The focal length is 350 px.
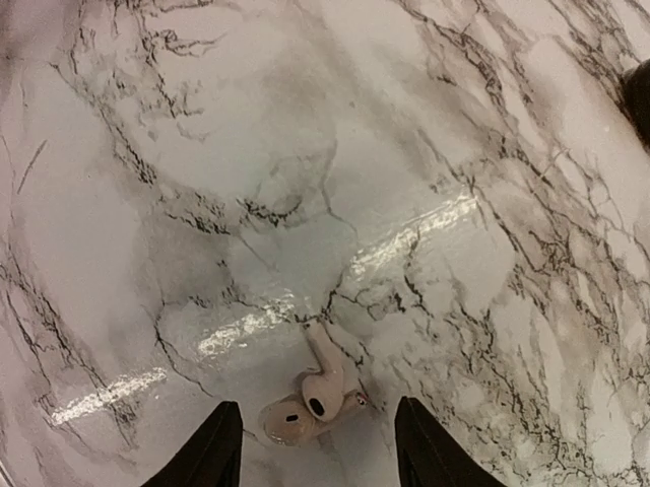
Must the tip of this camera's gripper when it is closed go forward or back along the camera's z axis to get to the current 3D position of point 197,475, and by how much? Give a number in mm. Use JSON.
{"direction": "back", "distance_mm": 35}

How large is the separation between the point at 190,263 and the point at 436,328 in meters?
0.088

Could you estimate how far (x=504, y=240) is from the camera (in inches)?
4.49

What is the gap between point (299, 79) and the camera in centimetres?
11.9

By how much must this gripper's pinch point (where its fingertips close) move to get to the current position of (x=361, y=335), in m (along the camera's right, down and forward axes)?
(0.014, -0.020, 0.020)

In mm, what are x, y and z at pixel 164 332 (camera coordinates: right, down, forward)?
(-55, 33, 116)

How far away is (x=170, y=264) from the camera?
117mm

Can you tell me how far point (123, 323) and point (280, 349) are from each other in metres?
0.061

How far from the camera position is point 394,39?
4.70 inches

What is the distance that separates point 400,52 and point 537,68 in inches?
2.48

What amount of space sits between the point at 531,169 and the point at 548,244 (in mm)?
29

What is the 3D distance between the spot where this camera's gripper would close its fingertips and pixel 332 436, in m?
0.026

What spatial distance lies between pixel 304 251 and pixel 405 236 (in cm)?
3.4

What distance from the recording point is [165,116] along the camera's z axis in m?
0.120

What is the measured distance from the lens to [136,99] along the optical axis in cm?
12.1

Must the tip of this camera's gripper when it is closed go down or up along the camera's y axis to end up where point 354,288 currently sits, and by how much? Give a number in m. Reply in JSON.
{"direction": "up", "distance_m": 0.036}

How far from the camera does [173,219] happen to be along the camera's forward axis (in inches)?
4.63

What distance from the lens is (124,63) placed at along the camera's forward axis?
0.122 meters

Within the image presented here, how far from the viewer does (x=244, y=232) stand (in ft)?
0.383

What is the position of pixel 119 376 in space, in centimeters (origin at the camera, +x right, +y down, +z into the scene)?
(-7.7, 5.3, 11.5)

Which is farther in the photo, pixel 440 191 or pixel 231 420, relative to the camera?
pixel 440 191

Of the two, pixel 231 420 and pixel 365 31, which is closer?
pixel 231 420

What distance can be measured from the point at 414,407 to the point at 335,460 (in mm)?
49

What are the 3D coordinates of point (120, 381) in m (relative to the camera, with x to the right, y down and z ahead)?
(-0.077, 0.055, 0.115)
